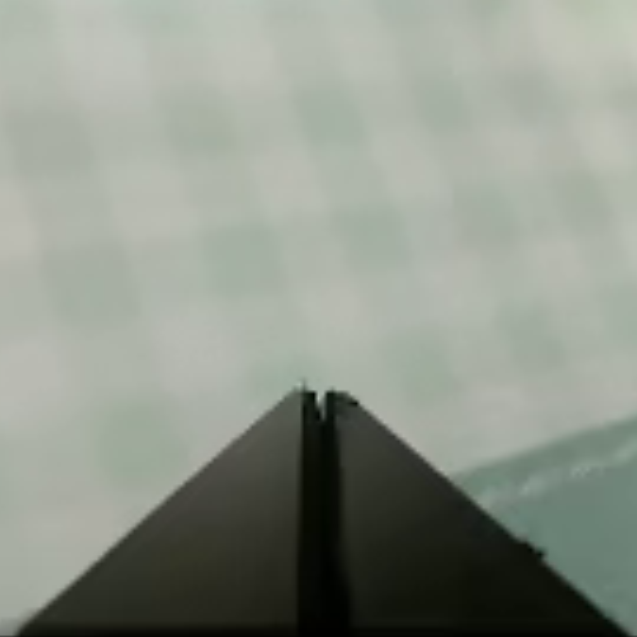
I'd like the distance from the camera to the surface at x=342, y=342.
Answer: About 0.555 metres
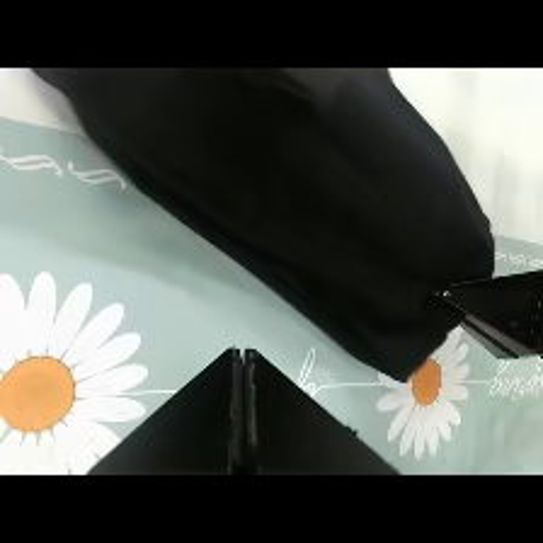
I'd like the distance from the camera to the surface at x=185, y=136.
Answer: About 0.329 metres
